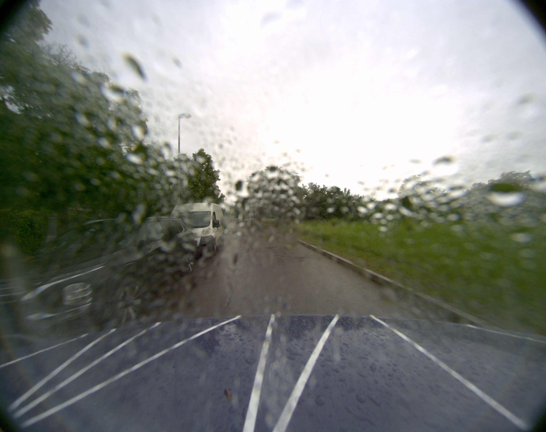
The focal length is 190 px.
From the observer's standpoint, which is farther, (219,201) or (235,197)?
(235,197)

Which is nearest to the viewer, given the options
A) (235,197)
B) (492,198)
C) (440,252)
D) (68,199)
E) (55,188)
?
(55,188)

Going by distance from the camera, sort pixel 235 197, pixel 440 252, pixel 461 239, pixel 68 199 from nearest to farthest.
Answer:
1. pixel 68 199
2. pixel 440 252
3. pixel 461 239
4. pixel 235 197

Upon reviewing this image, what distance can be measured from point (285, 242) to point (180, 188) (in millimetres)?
8468

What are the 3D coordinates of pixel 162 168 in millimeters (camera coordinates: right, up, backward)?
(-3875, 1711, -6644)

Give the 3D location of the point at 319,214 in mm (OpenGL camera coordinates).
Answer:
(6568, 471, -27498)

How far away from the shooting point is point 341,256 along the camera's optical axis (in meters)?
7.21

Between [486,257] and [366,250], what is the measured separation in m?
3.05

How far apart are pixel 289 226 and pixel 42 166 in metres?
18.0

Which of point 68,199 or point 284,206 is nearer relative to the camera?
point 68,199

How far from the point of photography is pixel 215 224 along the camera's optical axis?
8535mm

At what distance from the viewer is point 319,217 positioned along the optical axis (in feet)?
89.3

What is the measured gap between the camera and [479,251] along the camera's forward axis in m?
5.74

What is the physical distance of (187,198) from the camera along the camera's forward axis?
14.7 m

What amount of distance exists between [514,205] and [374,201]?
48.6ft

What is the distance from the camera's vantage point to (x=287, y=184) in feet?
77.6

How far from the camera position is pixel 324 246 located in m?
9.74

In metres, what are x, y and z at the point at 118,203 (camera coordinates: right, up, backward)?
(-4.74, 0.44, -5.83)

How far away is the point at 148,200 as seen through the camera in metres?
7.13

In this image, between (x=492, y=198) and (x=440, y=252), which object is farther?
(x=492, y=198)

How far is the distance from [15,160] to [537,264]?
33.6 ft

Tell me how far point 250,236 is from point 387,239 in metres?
10.7

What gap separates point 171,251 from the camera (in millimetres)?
4522
